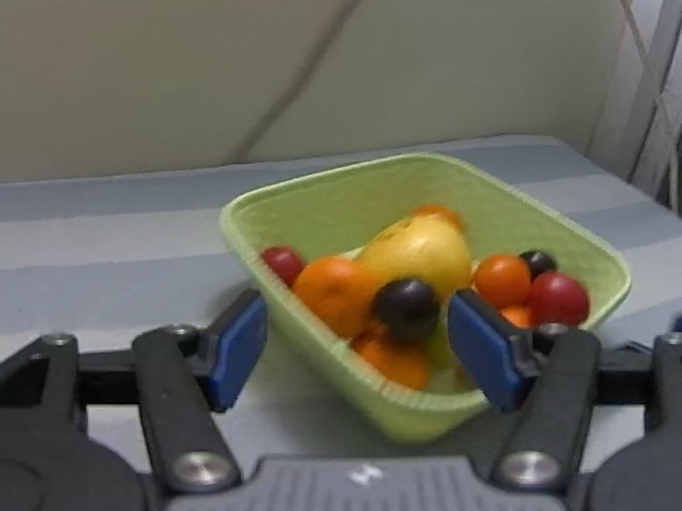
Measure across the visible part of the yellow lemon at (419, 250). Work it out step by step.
Physical size ≈ 4.8 cm
Endpoints: (371, 240), (472, 262)
Size in the image = √((472 − 371)² + (262 − 240)²) = 103 px
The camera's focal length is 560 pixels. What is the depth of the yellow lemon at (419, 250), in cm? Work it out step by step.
Distance from the camera = focal length × physical size / size in the image = 560 × 4.8 / 103 = 26.1 cm
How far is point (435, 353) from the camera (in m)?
0.24
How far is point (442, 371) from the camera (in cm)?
24.8
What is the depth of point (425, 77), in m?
0.49
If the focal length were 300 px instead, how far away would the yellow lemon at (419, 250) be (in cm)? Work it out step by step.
Distance from the camera = focal length × physical size / size in the image = 300 × 4.8 / 103 = 14.0 cm
